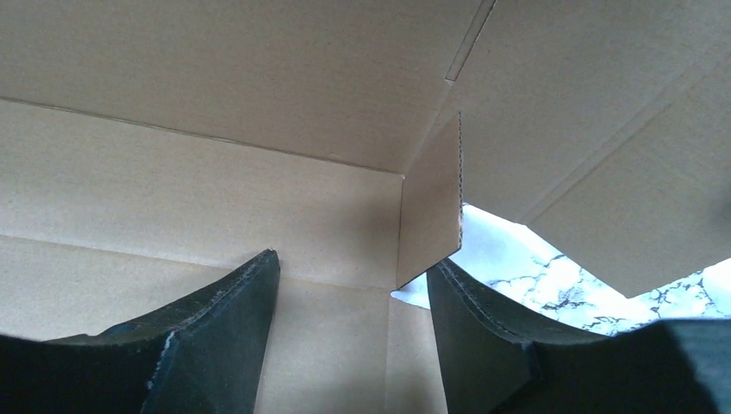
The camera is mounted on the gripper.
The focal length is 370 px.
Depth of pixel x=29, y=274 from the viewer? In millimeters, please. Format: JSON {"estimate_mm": 133}
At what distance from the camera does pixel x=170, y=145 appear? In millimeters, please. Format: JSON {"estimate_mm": 170}
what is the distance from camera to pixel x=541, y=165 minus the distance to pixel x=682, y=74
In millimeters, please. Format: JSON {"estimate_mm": 43}
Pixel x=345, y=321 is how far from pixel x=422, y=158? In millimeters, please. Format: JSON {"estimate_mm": 79}
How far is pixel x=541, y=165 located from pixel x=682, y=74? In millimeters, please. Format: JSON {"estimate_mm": 53}
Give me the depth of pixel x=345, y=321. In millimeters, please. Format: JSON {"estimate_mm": 151}
